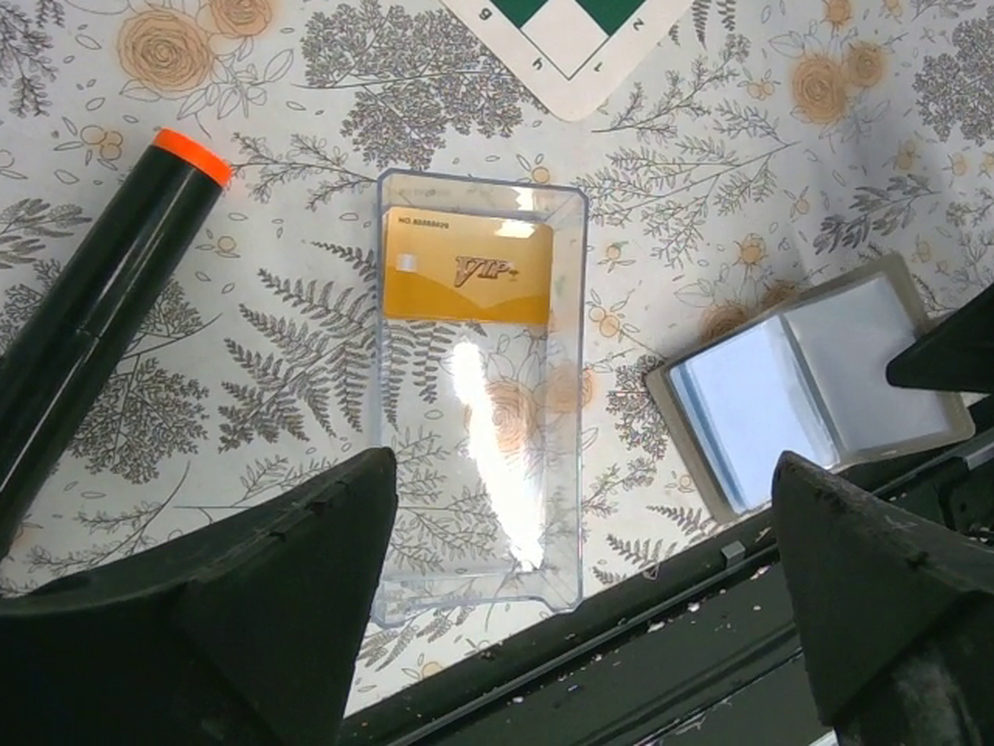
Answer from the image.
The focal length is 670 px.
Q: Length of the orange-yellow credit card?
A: 8.5 cm
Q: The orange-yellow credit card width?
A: 5.4 cm
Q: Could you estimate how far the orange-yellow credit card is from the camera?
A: 34.6 cm
